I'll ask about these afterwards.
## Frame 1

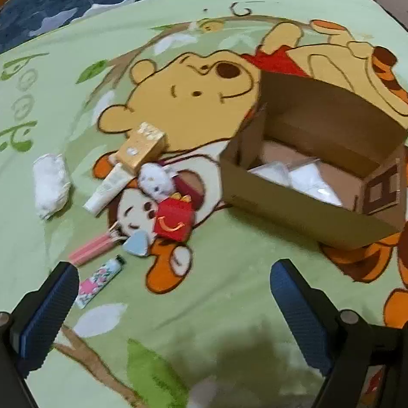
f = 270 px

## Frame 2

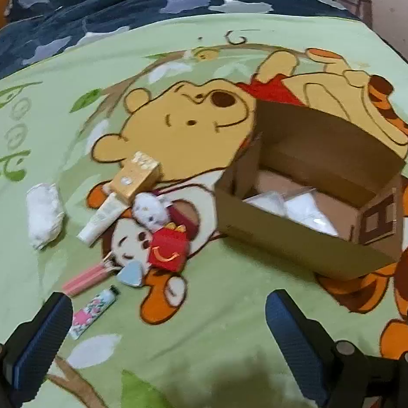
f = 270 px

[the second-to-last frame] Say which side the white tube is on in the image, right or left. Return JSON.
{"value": "left"}

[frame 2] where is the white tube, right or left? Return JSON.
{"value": "left"}

